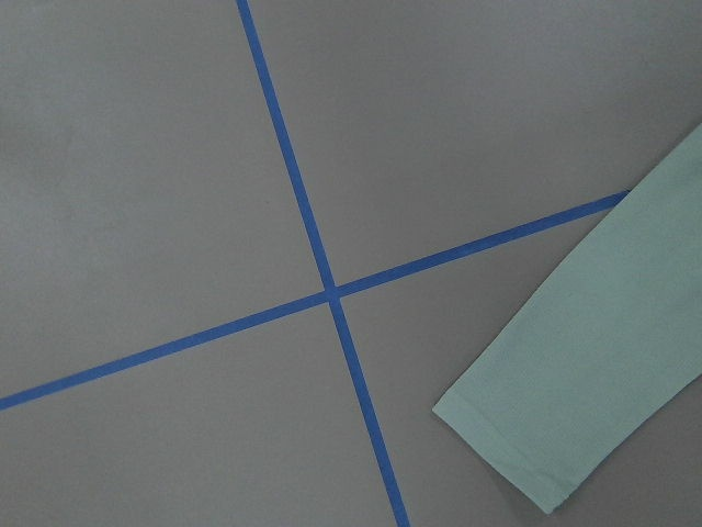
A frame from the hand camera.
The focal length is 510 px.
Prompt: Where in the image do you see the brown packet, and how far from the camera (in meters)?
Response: not in this picture

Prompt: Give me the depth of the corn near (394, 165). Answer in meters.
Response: not found

Prompt: Locate the blue tape cross and estimate the distance from the camera (meters).
Response: (332, 295), 0.440 metres

Prompt: How far from the camera would you say pixel (18, 172) is, in meters?
Response: 0.484 metres

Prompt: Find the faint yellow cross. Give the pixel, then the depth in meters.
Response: not in this picture

Prompt: Does pixel (123, 168) fall at a range of less than 0.2 metres from the camera?
Response: no

